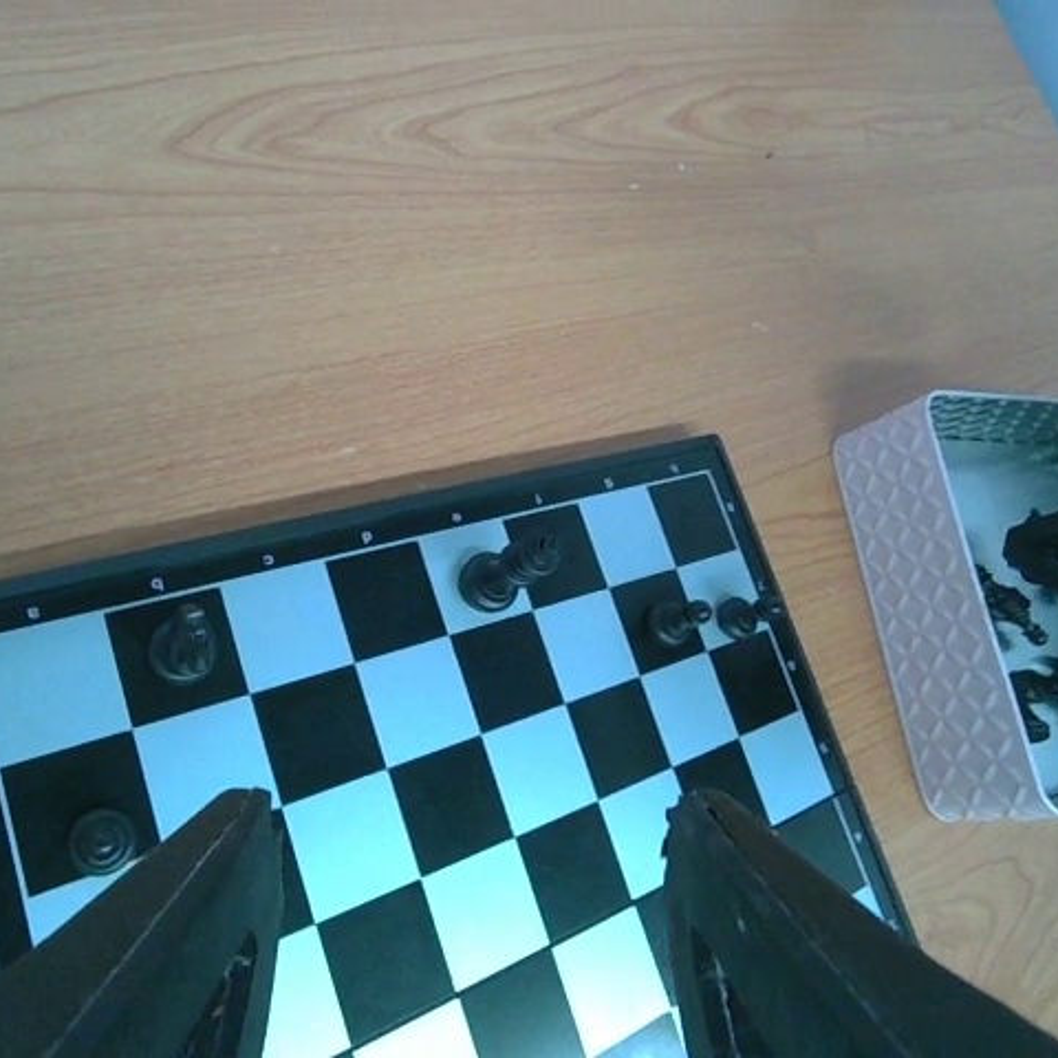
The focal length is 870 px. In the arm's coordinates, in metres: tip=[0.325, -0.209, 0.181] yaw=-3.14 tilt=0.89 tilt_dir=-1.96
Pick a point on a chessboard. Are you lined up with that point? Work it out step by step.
Chessboard: pixel (472, 743)
Spot straight below the gripper: (216, 854)
Offset right in the picture ≈ 0.070 m
Offset up in the picture ≈ 0.032 m
Picture right, in the arm's axes = (cos(yaw), sin(yaw)) = (cos(-3.14), sin(-3.14)) = (-1.000, -0.002)
Picture up, in the arm's axes = (-sin(yaw), cos(yaw)) = (0.002, -1.000)
Move = offset right × picture right + offset up × picture up = 0.070 × (-1.000, -0.002) + 0.032 × (0.002, -1.000) = (-0.070, -0.032) m
Goal = tip + move = (0.325, -0.209) + (-0.070, -0.032) = (0.255, -0.241) m
Length of the move = √((-0.070)² + (-0.032)²) = 0.077 m
Lined up (within 0.02 m)? 0.077 ≥ 0.02, so no
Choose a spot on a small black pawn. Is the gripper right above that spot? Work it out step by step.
Small black pawn: pixel (492, 578)
Spot straight below the gripper: (216, 854)
Offset right in the picture ≈ 0.070 m
Offset up in the picture ≈ 0.080 m
Picture right, in the arm's axes = (cos(yaw), sin(yaw)) = (cos(-3.14), sin(-3.14)) = (-1.000, -0.002)
Picture up, in the arm's axes = (-sin(yaw), cos(yaw)) = (0.002, -1.000)
Move = offset right × picture right + offset up × picture up = 0.070 × (-1.000, -0.002) + 0.080 × (0.002, -1.000) = (-0.070, -0.080) m
Goal = tip + move = (0.325, -0.209) + (-0.070, -0.080) = (0.255, -0.289) m
Length of the move = √((-0.070)² + (-0.080)²) = 0.106 m
Lined up (within 0.02 m)? 0.106 ≥ 0.02, so no
